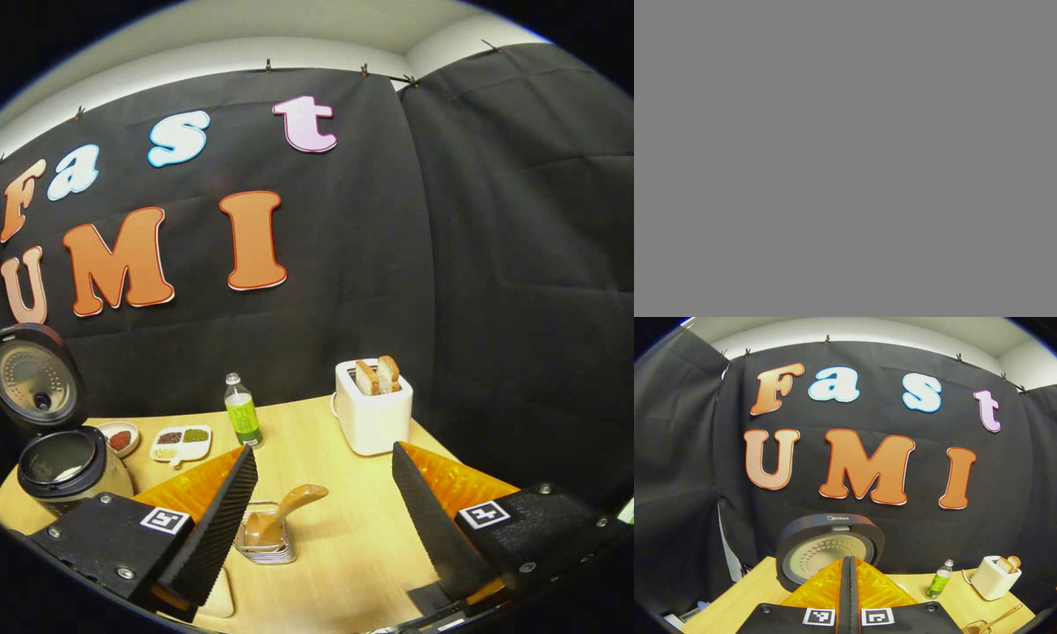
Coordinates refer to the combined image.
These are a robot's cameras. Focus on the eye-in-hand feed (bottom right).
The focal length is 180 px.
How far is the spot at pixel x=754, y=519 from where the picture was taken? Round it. 89 cm
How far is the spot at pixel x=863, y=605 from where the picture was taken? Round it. 7 cm
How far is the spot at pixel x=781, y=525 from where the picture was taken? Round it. 81 cm
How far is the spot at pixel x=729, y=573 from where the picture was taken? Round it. 84 cm
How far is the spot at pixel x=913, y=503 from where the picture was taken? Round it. 68 cm
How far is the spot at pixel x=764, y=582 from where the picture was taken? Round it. 55 cm
